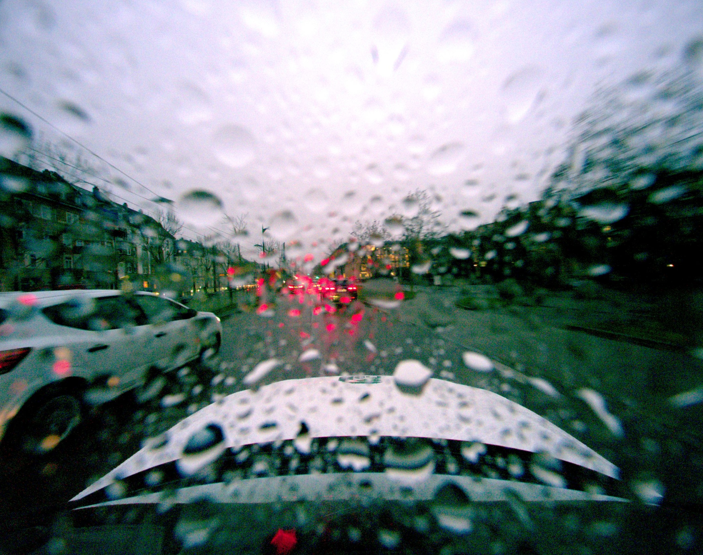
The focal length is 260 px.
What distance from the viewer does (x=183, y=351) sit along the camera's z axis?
416cm

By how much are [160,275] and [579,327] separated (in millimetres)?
33249

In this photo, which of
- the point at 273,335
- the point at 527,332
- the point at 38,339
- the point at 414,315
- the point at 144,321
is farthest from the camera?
the point at 414,315

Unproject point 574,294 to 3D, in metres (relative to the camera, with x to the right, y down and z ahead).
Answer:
(10.55, 0.92, 12.76)

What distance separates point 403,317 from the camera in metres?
9.93

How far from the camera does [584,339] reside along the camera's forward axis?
18.3ft

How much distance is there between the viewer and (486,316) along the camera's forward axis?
9025mm

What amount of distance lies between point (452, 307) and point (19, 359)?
38.7 ft

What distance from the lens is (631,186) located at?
23.7ft

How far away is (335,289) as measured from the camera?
1355 centimetres

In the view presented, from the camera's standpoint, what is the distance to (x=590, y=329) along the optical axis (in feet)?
20.0

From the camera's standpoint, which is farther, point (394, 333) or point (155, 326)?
point (394, 333)

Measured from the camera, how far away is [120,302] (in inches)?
131

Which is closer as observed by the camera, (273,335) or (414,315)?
(273,335)

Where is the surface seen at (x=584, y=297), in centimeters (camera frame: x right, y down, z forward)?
(1018, 93, 1174)

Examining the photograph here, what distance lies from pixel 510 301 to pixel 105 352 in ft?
42.7

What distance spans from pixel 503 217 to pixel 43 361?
25.9 metres

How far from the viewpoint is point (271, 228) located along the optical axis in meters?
23.8

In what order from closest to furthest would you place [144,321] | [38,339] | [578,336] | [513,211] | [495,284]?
1. [38,339]
2. [144,321]
3. [578,336]
4. [513,211]
5. [495,284]

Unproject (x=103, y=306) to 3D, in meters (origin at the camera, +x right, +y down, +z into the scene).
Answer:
(-3.03, 0.37, 3.14)

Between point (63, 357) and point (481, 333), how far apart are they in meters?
7.43

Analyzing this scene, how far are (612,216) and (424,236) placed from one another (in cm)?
1111
